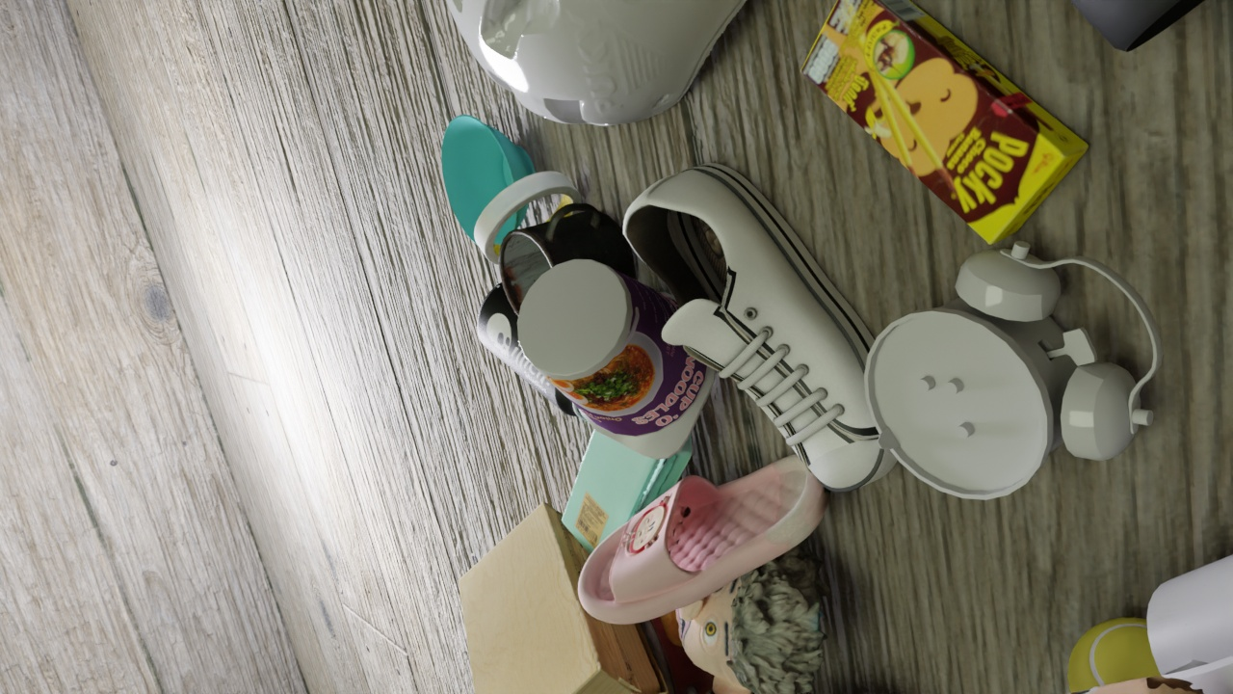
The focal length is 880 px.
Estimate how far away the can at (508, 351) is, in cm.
77.8
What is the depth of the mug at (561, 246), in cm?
71.1
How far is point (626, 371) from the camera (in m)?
0.565
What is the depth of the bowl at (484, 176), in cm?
79.4
